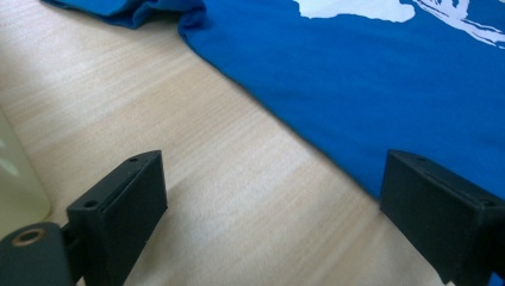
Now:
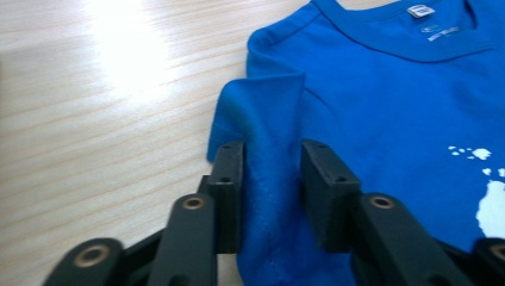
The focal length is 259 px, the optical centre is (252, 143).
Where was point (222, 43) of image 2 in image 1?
out of view
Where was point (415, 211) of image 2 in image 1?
out of view
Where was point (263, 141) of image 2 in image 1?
out of view
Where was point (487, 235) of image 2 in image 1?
out of view
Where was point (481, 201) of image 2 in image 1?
out of view
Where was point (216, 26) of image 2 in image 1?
out of view
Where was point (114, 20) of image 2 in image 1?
out of view
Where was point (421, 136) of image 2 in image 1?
out of view
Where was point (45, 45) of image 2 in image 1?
out of view
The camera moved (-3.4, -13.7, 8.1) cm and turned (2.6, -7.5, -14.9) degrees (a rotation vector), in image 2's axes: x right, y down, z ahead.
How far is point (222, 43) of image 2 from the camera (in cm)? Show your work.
Same point in image 1: out of view, so can't triangulate
Depth ≈ 16.5 cm
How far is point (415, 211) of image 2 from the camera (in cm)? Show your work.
Same point in image 1: out of view, so can't triangulate
Depth ≈ 9.3 cm
